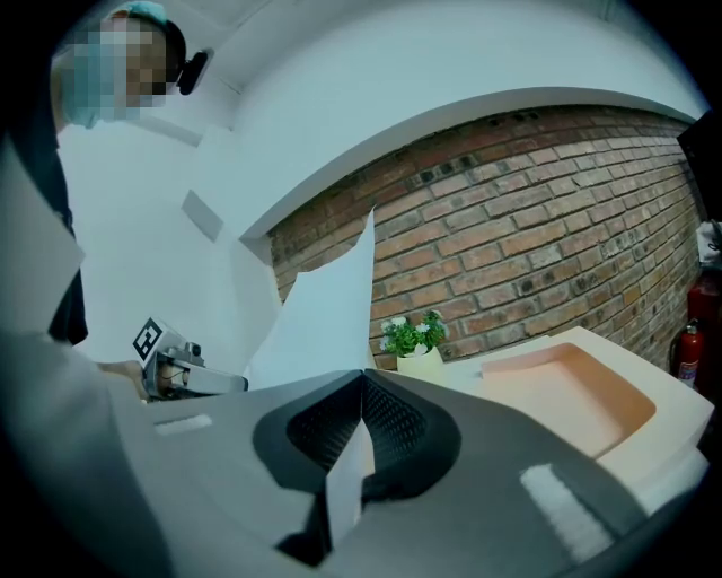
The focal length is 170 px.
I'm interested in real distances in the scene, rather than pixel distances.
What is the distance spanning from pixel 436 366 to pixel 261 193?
83.3 centimetres

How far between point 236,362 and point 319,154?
774 millimetres

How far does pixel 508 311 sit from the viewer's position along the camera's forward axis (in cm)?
39.2

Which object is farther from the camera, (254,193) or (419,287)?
(254,193)

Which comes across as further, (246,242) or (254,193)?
(246,242)

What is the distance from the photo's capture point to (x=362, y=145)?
16.07 inches

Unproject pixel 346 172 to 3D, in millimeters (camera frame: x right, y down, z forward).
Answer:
(-58, -379, 509)

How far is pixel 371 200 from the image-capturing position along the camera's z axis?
21.58 inches

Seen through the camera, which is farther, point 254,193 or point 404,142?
point 254,193

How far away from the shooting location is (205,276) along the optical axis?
22.80 inches

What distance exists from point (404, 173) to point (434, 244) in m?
0.263

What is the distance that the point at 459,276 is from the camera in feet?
1.473

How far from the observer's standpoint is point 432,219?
1.553ft

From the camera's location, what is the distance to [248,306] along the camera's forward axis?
0.610m

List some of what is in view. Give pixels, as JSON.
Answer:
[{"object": "paper", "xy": [328, 312]}]

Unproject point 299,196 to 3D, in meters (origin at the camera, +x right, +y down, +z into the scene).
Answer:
(-0.231, -0.316, 0.550)

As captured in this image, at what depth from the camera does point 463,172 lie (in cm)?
42.6

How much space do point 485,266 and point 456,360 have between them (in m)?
0.286
